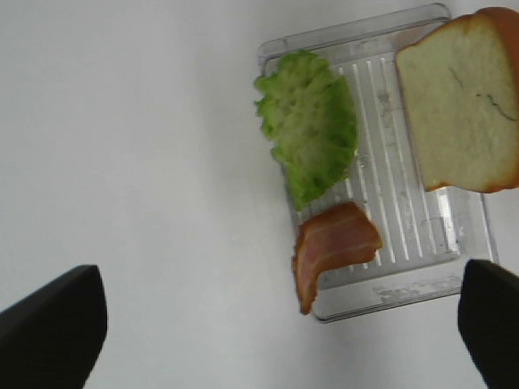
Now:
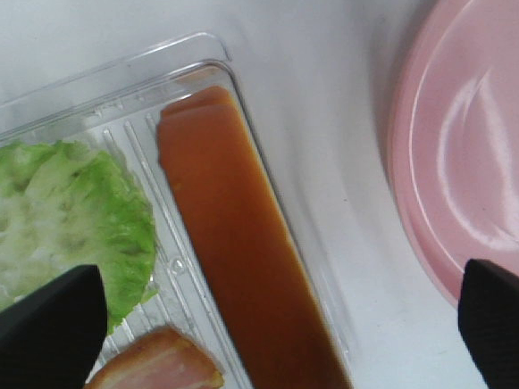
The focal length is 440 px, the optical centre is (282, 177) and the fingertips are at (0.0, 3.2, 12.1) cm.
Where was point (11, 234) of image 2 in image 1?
[293, 110]
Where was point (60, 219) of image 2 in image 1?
[312, 112]
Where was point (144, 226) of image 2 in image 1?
[351, 130]
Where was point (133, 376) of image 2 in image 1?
[323, 232]
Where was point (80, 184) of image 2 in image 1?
[327, 93]
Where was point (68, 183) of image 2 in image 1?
[322, 90]
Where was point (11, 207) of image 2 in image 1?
[299, 94]
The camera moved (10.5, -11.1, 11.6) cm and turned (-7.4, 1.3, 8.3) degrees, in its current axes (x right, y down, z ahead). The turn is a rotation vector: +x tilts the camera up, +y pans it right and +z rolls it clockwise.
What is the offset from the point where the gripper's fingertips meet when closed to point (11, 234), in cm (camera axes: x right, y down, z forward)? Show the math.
Same point in image 1: (293, 110)
Lens distortion: small
Without the rotation = (293, 110) rotated by (7.4, -1.3, -8.3) degrees = (269, 50)
Disparity in x = 269 − 11 = 258 px
Pixels from centre = 269 − 282 = -13 px
Depth = (focal length × move right − pixels from centre × move ahead) ÷ disparity = (440 × 10.5 − (-13) × 11.6) ÷ 258 = (4620 − (-150.8)) ÷ 258 = 4770.8 ÷ 258 = 18.5 cm
Right of the camera = (x − centre x) × depth ÷ focal length = (11 − 282) × 18.5 ÷ 440 = -11.4 cm
Down from the camera = (y − centre y) × depth ÷ focal length = (234 − 177) × 18.5 ÷ 440 = 2.4 cm
From the fingertips = (right, down, depth) − fingertips = (-11.4, 2.4, 18.5) − (0.0, 3.2, 12.1) = (-11.4, -0.8, 6.4) cm
Between the fingers? no
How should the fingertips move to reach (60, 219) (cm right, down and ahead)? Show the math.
Same point in image 1: (312, 112)
Lens distortion: small
Without the rotation = (312, 112) rotated by (7.4, -1.3, -8.3) degrees = (289, 50)
Disparity in x = 289 − 60 = 229 px
Pixels from centre = 289 − 282 = 7 px
Depth = (focal length × move right − pixels from centre × move ahead) ÷ disparity = (440 × 10.5 − 7 × 11.6) ÷ 229 = (4620 − 81.2) ÷ 229 = 4538.8 ÷ 229 = 19.8 cm
Right of the camera = (x − centre x) × depth ÷ focal length = (60 − 282) × 19.8 ÷ 440 = -10.0 cm
Down from the camera = (y − centre y) × depth ÷ focal length = (219 − 177) × 19.8 ÷ 440 = 1.9 cm
From the fingertips = (right, down, depth) − fingertips = (-10.0, 1.9, 19.8) − (0.0, 3.2, 12.1) = (-10.0, -1.3, 7.7) cm
Between the fingers? no
